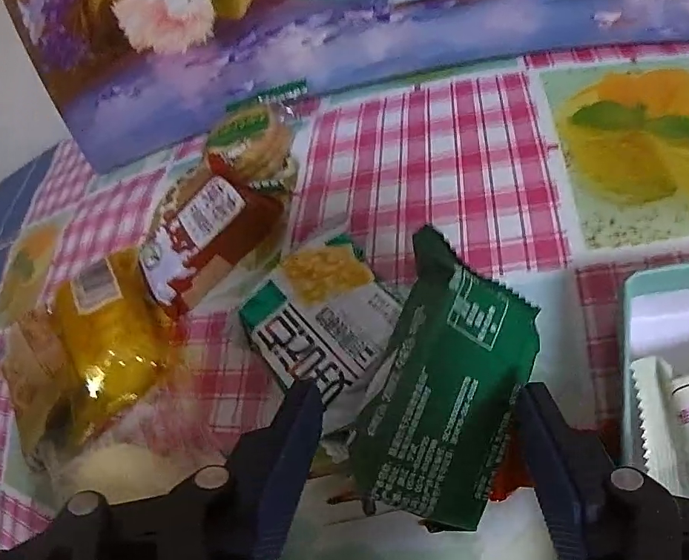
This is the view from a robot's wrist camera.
Comparing the dark green packet near (x=444, y=392) and the green label near (x=251, y=133), the smaller distance from the camera belongs to the dark green packet.
Relative to the camera, the spot at (x=302, y=139) sits at a depth of 26cm.
The range from the camera to the small red wrapper near (x=506, y=477) is 12cm.
The 3D distance between the small red wrapper near (x=506, y=477) and the spot at (x=476, y=216) comes to 11cm.
From where the picture was taken, the spot at (x=233, y=558) is about 7cm away.
